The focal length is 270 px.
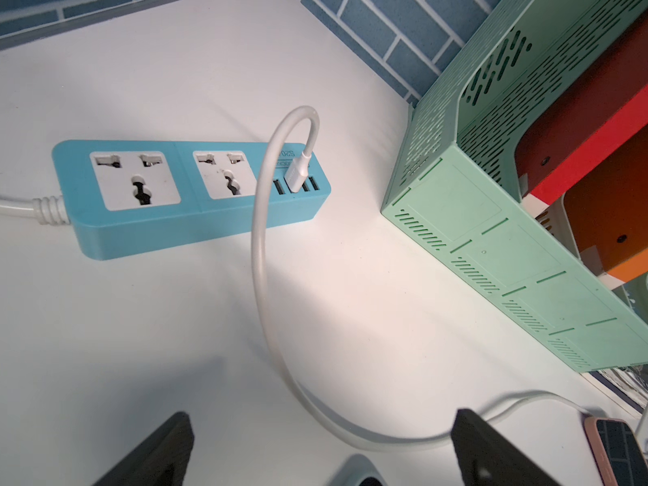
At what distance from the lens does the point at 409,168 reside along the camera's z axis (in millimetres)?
286

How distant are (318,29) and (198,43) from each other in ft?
0.718

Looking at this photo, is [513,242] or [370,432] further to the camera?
[513,242]

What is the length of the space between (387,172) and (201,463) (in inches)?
11.87

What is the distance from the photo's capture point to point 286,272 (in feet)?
0.643

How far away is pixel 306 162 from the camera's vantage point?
0.180 metres

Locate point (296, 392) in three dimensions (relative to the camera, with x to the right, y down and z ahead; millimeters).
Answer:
(-17, 85, 159)

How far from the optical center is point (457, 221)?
0.257 metres

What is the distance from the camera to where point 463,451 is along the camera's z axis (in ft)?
0.292

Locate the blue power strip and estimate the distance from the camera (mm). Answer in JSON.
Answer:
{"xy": [178, 227], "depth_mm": 154}

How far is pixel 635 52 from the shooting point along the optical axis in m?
0.216

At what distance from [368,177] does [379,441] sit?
230mm

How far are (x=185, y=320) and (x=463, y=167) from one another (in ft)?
0.740

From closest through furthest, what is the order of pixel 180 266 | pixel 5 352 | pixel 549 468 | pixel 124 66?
pixel 5 352
pixel 180 266
pixel 124 66
pixel 549 468

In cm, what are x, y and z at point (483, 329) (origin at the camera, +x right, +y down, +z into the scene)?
(16.8, 8.6, 28.2)

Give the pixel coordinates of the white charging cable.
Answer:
(261, 261)

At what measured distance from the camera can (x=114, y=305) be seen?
0.136m

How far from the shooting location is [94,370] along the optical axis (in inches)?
4.76

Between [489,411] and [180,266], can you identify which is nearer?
[180,266]
